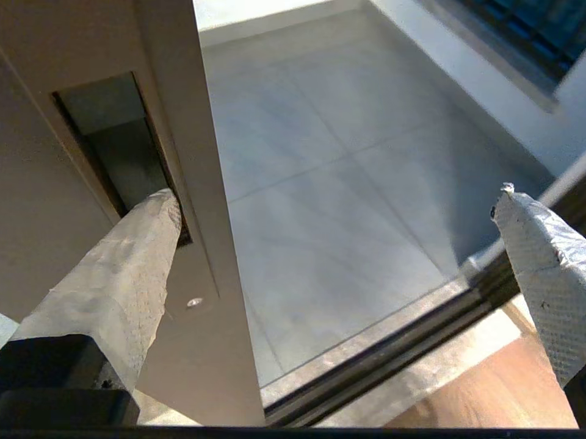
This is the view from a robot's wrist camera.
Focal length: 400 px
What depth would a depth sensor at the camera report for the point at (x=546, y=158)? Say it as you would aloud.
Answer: one thousand three hundred sixty-seven millimetres
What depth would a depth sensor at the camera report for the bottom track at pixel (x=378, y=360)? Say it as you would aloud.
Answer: one thousand sixty-eight millimetres
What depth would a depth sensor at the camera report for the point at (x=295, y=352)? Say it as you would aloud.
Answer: one thousand one hundred nine millimetres
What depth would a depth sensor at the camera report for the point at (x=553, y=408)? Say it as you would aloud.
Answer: one thousand twenty-seven millimetres
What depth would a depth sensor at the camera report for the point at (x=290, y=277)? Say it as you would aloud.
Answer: one thousand two hundred seventeen millimetres
